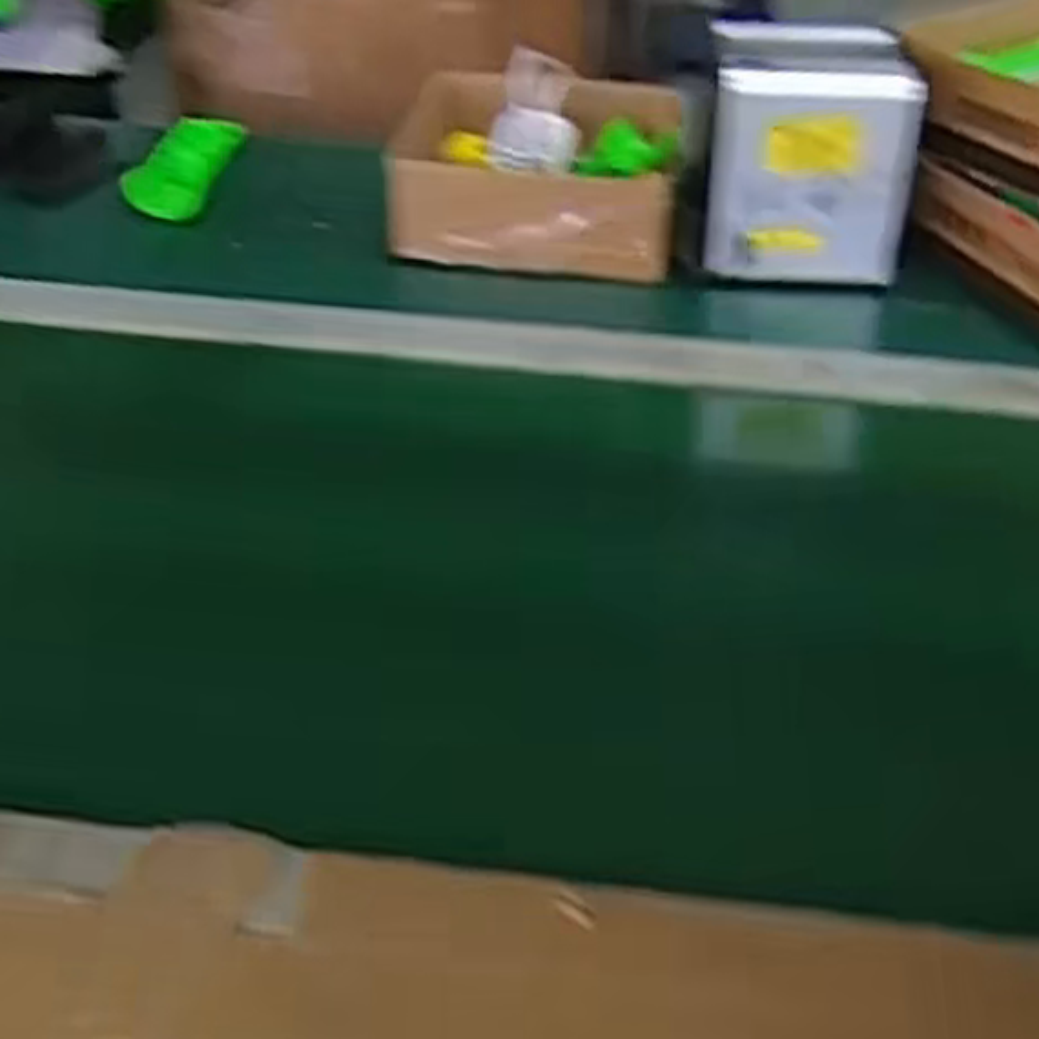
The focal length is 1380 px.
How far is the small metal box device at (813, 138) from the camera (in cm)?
94.4
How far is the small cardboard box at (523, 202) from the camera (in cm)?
101.0
